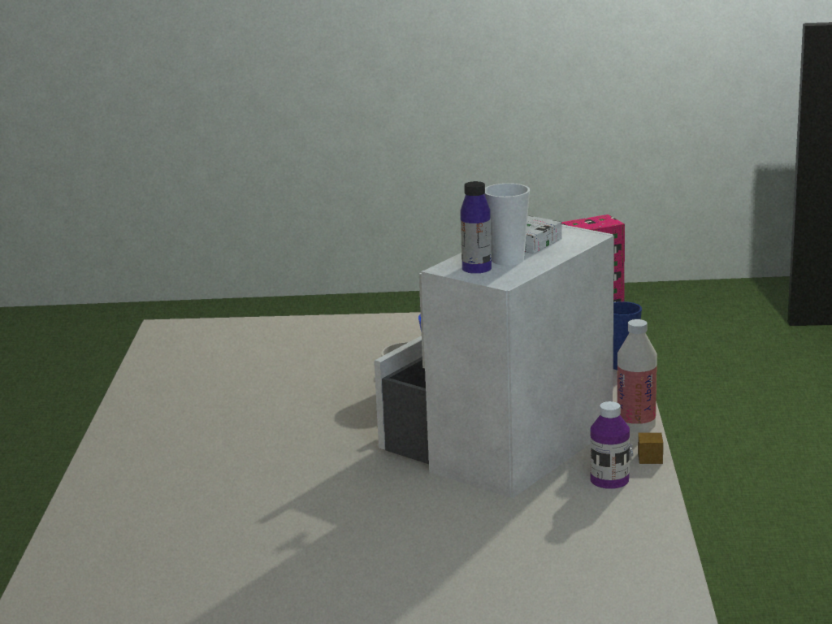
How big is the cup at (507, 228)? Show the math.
True span ≈ 12.4 cm
Edges: (507, 183), (507, 265)
Span in the image = 265 - 183 = 82 px
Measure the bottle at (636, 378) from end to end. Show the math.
True span ≈ 18.7 cm
Edges: (636, 431), (637, 319)
Span in the image = √((637 - 636)² + (431 - 319)²) = 112 px
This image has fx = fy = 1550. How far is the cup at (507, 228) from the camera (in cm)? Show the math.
Depth = focal length × true span / span in the image = 1550 × 12.4 / 82 = 234.4 cm
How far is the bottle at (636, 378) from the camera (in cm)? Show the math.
Depth = focal length × true span / span in the image = 1550 × 18.7 / 112 = 258.8 cm
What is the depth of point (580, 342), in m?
2.392
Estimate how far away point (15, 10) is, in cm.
508.1
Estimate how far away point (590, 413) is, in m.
2.462
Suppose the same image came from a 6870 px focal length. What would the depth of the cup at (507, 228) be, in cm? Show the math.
Depth = focal length × true span / span in the image = 6870 × 12.4 / 82 = 1038.9 cm
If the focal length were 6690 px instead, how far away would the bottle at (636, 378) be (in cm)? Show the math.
Depth = focal length × true span / span in the image = 6690 × 18.7 / 112 = 1117.0 cm
